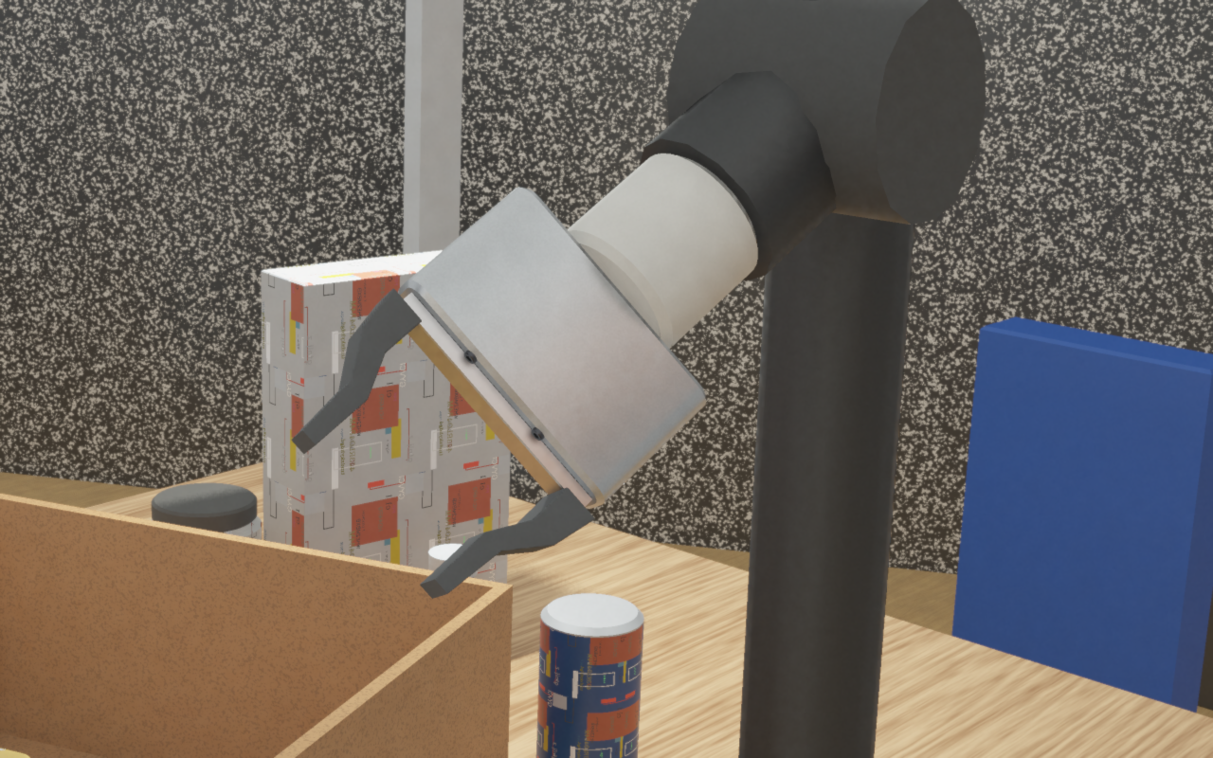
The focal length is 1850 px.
Along the camera's viewing axis, the point at (94, 571) is 1184 mm out.
Depth-wise, the point at (1143, 490) exceeds the point at (552, 669) by 790 mm.
The segment joining the point at (1143, 490) and the point at (913, 476) has a length of 2077 mm.
Between the point at (916, 170) and the point at (913, 476), the one closer to the camera is the point at (916, 170).
The z-distance from the camera to the point at (306, 535) is 1254 mm.
The point at (410, 577) has a depth from the camera of 1098 mm.
